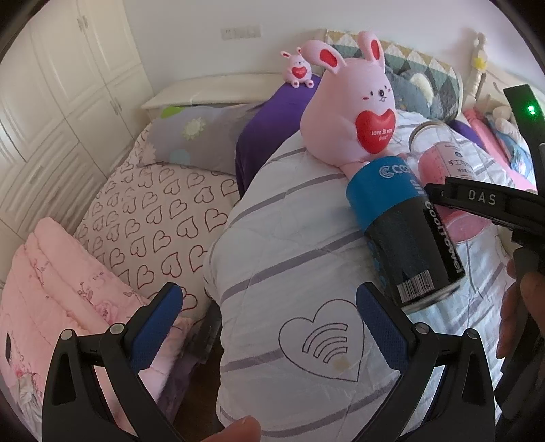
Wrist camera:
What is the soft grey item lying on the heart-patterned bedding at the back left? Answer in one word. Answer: Pillow
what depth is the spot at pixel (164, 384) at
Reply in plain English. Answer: Relative to the camera, the spot at pixel (164, 384) sits at a depth of 36.4 centimeters.
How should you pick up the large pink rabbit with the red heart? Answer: Grip it gently around its body rather than by its ears, and lift it slowly.
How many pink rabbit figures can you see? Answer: There are two pink rabbit figures, a large one and a small one.
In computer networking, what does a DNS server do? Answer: Translates domain names into IP addresses
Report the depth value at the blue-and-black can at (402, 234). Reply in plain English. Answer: The blue-and-black can at (402, 234) has a depth from the camera of 11.6 centimeters.
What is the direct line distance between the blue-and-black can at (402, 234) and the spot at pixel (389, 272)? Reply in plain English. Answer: distance from the blue-and-black can at (402, 234) to the spot at pixel (389, 272) is roughly 2.7 centimeters
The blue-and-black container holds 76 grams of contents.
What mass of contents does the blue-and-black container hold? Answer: It holds 76 grams of contents.
